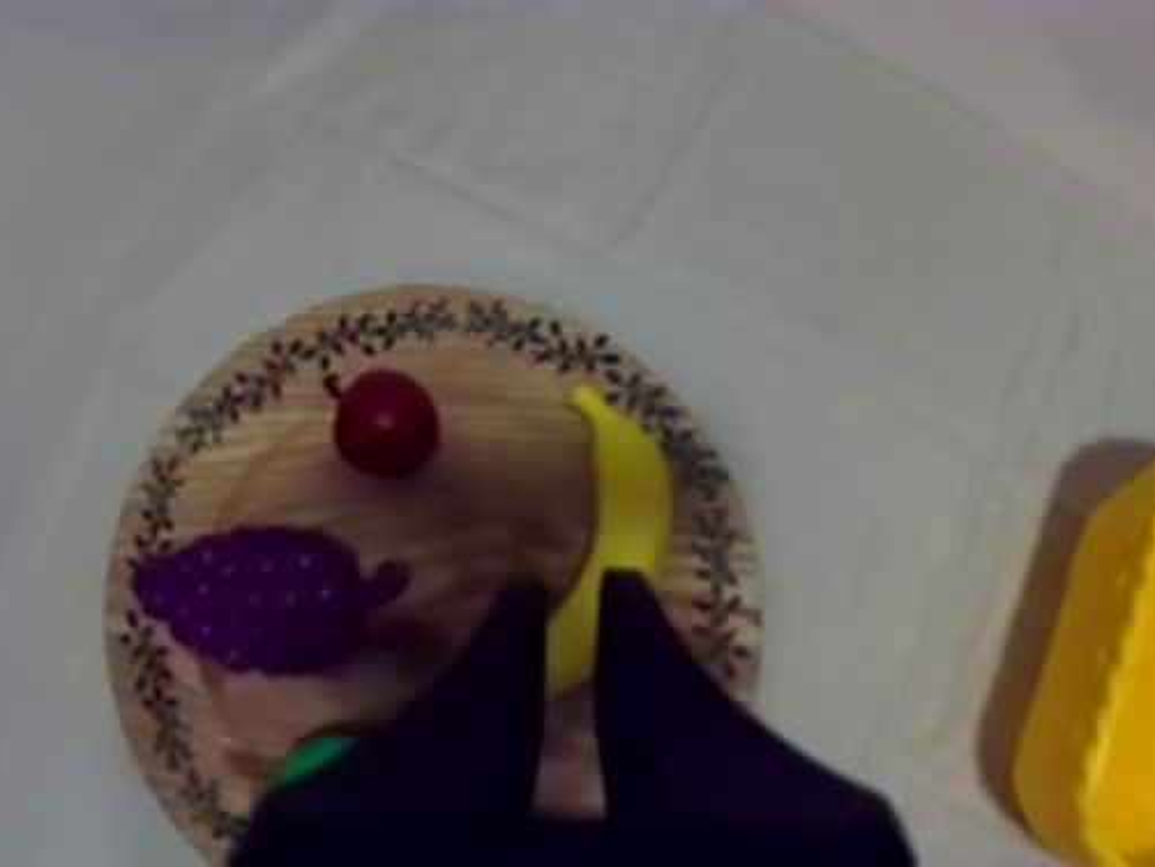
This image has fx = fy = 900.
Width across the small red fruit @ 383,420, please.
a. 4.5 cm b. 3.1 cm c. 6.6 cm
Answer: a
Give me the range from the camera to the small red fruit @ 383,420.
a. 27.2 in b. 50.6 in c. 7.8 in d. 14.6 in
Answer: d
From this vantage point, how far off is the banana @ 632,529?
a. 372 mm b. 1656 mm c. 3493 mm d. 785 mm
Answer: a
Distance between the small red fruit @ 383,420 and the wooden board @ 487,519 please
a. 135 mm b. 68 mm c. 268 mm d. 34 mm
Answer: b
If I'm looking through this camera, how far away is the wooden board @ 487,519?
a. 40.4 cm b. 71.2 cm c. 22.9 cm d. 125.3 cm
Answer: a
